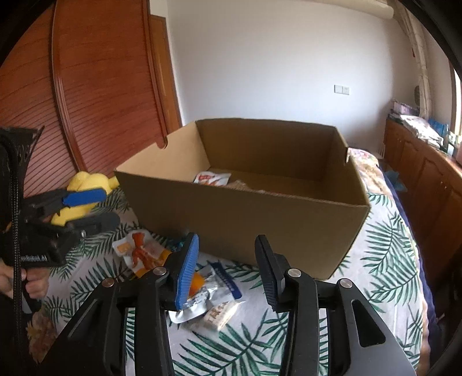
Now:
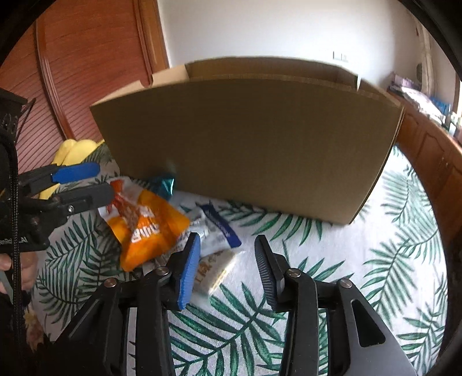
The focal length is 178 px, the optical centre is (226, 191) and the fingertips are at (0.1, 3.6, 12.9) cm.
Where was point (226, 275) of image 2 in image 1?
[230, 317]
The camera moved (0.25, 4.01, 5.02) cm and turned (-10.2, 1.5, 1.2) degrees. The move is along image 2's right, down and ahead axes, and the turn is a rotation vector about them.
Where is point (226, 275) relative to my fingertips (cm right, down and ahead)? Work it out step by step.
In image 1: (230, 317)
Lens distortion: too large to triangulate
Depth by eye ≈ 13.0 cm
Right of the camera ≈ 0.0 cm
Down from the camera ≈ 6.6 cm
From the fingertips = (right, down, depth) - fingertips = (0.0, 6.6, 13.0) - (0.1, 3.6, 12.9) = (-0.1, 3.0, 0.1) cm
Between the fingers? no
